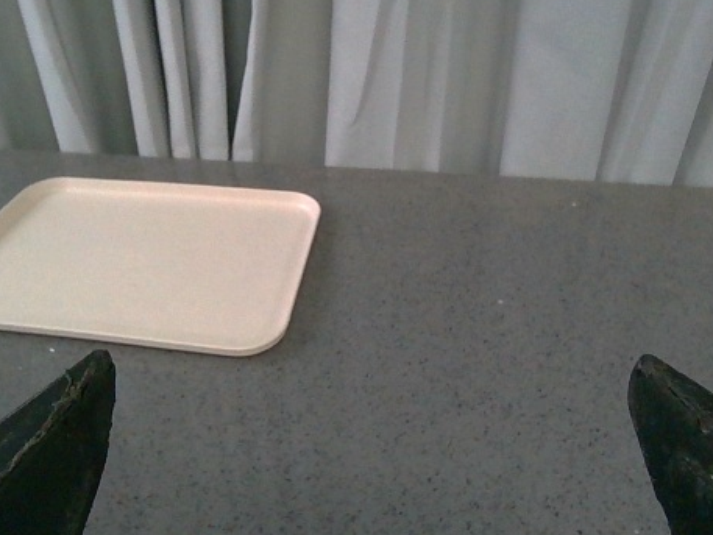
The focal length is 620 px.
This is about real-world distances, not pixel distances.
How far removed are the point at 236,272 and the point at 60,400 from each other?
44.7 cm

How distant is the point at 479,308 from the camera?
19.48 inches

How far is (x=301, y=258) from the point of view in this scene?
535 millimetres

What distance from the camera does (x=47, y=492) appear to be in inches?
3.07

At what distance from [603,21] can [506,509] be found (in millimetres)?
427

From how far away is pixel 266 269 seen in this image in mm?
531

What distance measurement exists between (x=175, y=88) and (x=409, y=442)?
458mm

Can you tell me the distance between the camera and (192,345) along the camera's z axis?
44.1 cm

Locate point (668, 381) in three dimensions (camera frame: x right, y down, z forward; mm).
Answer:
(46, 17, 94)

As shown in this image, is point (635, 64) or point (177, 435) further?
point (635, 64)

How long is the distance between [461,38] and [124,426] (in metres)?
0.459

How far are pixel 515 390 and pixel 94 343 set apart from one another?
301 mm

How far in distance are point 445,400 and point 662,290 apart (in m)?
0.228

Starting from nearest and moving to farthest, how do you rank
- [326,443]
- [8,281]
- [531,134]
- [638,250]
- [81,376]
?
1. [81,376]
2. [326,443]
3. [8,281]
4. [638,250]
5. [531,134]

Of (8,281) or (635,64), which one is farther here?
(635,64)

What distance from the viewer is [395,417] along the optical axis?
403 millimetres

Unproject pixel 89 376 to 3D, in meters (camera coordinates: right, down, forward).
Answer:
(-0.039, 0.016, 0.089)

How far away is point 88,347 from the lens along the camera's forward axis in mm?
448

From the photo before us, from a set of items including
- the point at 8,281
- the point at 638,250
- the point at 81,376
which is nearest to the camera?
the point at 81,376

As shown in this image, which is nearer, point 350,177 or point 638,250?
point 638,250

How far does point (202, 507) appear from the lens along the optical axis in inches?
13.67

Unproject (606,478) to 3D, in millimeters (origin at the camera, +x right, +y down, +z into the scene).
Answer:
(144, 122, 373)

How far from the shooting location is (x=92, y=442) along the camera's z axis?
8.9cm
